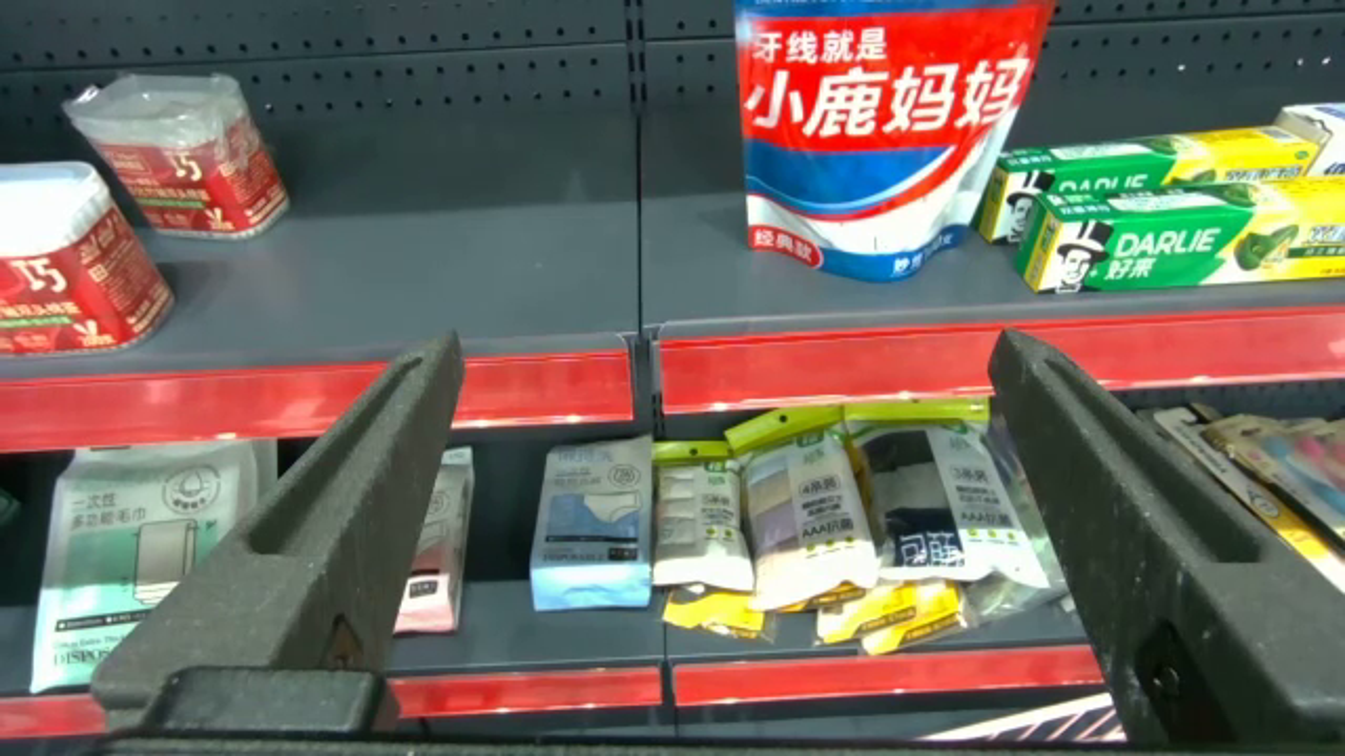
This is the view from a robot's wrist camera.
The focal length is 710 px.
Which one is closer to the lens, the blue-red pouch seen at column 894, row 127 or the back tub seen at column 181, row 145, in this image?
the blue-red pouch
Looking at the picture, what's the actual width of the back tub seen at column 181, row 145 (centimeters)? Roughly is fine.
about 9 cm
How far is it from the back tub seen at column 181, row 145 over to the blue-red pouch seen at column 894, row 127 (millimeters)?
about 397 mm
